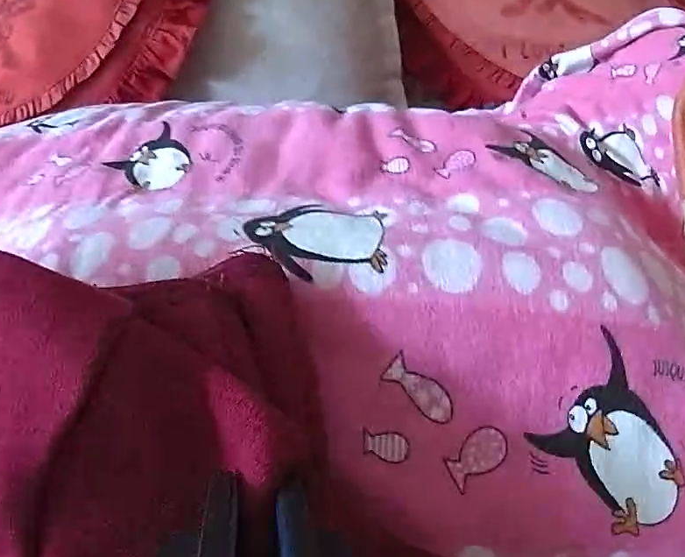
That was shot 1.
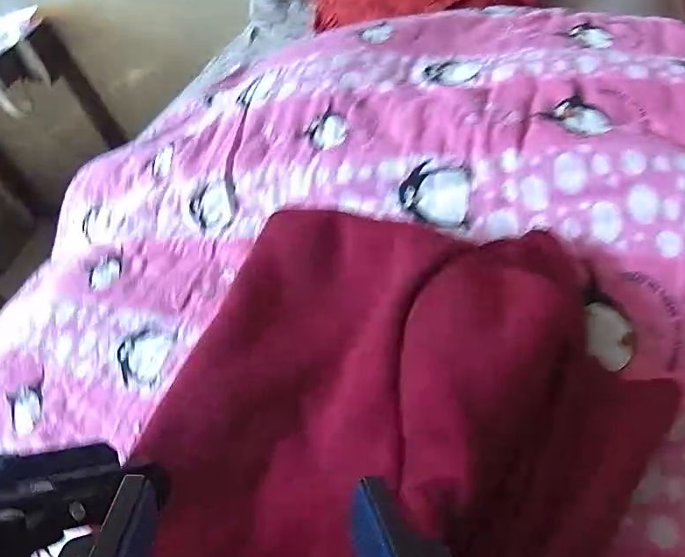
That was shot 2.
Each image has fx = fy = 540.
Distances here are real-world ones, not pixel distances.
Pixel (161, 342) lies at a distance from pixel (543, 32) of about 397mm.
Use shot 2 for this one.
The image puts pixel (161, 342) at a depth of 369mm.
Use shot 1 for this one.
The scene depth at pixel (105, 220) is 212mm.
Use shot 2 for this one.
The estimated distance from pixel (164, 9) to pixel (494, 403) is 1620mm.
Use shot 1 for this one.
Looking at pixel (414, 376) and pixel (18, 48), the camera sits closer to pixel (414, 376).
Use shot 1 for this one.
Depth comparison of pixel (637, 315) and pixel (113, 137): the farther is pixel (113, 137).
